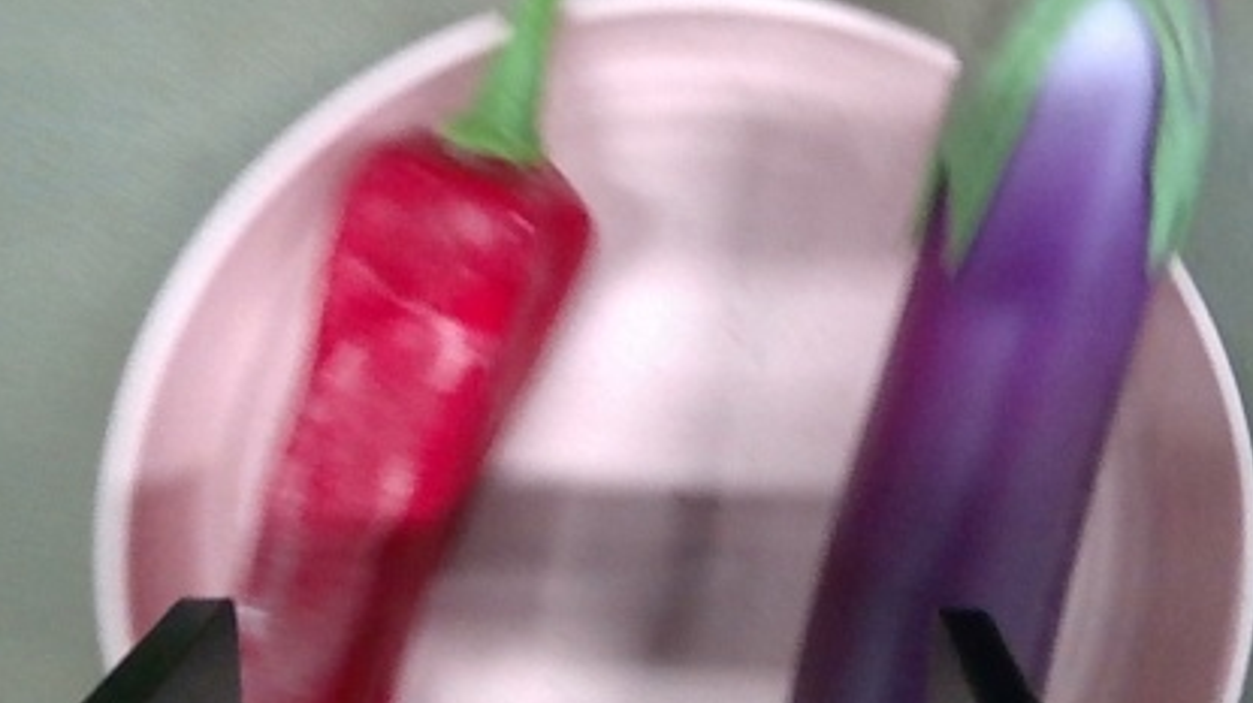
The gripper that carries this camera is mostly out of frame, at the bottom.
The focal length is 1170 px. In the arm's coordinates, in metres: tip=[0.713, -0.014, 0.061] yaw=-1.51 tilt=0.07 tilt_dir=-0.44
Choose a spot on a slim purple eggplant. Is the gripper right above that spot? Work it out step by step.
Slim purple eggplant: at (1076, 131)
Spot straight below the gripper: (594, 550)
Error right in the picture ≈ 0.061 m
Error up in the picture ≈ 0.073 m
Picture right, in the arm's axes = (cos(yaw), sin(yaw)) = (cos(-1.51), sin(-1.51)) = (0.061, -0.998)
Picture up, in the arm's axes = (-sin(yaw), cos(yaw)) = (0.998, 0.061)
Move = error right × picture right + error up × picture up = 0.061 × (0.061, -0.998) + 0.073 × (0.998, 0.061) = (0.077, -0.056) m
New position = tip + move = (0.713, -0.014) + (0.077, -0.056) = (0.790, -0.070) m
Length of the move = √(0.077² + (-0.056)²) = 0.095 m
Lined up (within 0.02 m)? 0.095 ≥ 0.02, so no
